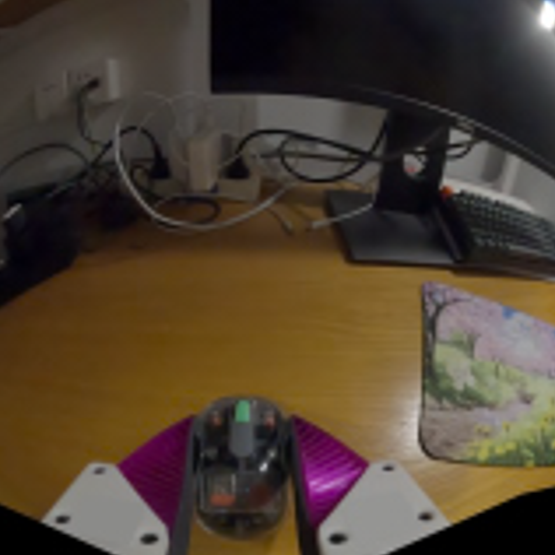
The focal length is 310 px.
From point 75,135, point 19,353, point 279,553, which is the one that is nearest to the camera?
point 279,553

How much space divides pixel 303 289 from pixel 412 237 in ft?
0.64

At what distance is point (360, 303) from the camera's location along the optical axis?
303 mm

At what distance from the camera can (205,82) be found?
1.442ft

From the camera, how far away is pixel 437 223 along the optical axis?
0.42m

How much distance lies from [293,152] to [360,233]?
0.21 metres

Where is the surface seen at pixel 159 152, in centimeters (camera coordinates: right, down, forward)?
(-18.0, -20.1, 43.2)

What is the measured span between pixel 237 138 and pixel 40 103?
39.3 cm

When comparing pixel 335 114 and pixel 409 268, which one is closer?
pixel 409 268

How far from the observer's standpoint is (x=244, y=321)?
274 mm

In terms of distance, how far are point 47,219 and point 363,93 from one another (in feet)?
1.39

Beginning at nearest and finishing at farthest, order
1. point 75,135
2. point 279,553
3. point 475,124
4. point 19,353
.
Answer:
point 279,553 → point 19,353 → point 475,124 → point 75,135

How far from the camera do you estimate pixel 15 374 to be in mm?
194

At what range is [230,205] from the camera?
45.1cm

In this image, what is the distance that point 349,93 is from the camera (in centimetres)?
25.3

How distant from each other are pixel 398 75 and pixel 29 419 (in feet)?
1.51

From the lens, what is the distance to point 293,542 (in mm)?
133

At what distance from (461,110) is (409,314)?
0.795 ft

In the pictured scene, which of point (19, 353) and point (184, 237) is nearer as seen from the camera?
point (19, 353)

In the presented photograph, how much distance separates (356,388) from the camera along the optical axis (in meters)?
0.23

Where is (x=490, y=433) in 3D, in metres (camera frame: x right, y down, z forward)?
(0.189, 0.126, 0.188)

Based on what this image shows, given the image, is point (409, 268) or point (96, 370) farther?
point (409, 268)

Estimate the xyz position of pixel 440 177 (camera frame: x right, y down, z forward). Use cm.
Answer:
(25.7, -16.0, 41.3)
